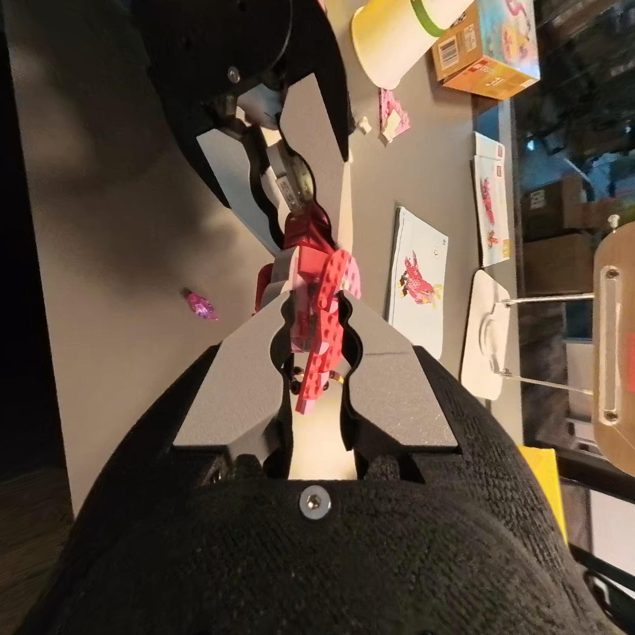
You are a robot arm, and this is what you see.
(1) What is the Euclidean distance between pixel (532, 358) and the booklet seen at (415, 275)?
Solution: 298.1 centimetres
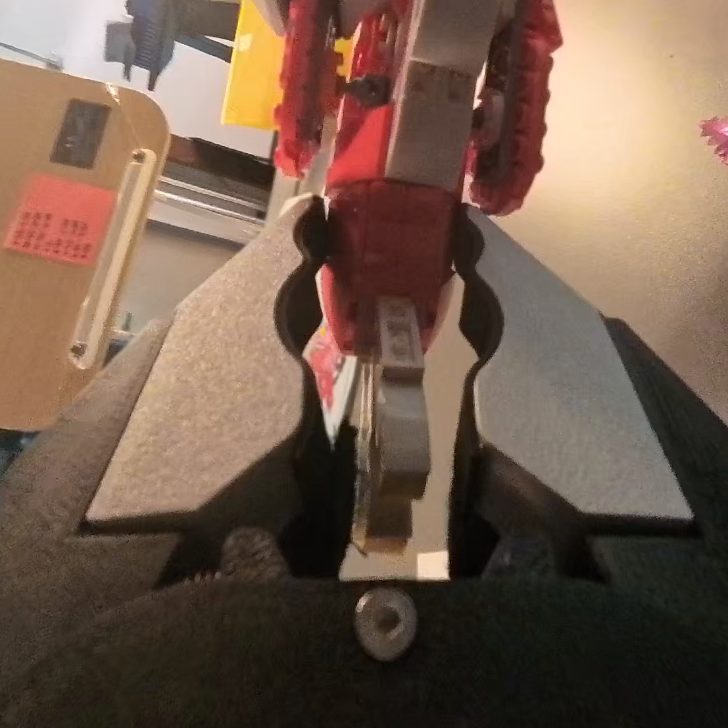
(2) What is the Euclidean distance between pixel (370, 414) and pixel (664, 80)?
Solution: 13.5 centimetres
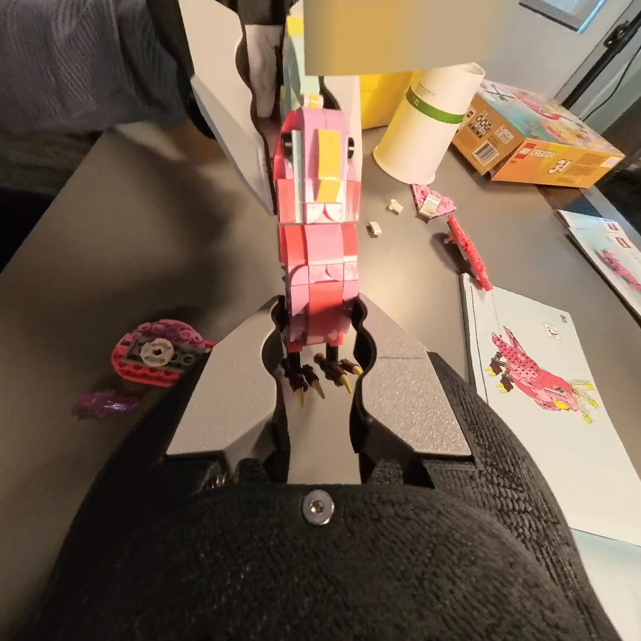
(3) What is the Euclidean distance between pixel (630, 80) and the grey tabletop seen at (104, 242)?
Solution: 399.1 centimetres
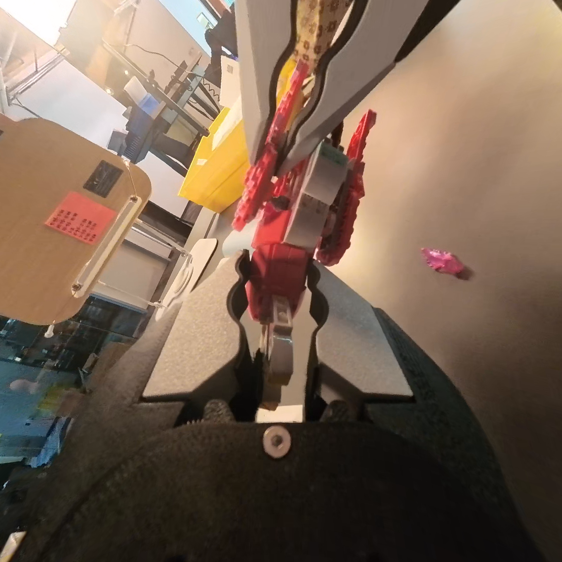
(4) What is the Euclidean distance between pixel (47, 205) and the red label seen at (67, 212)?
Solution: 3.0 centimetres
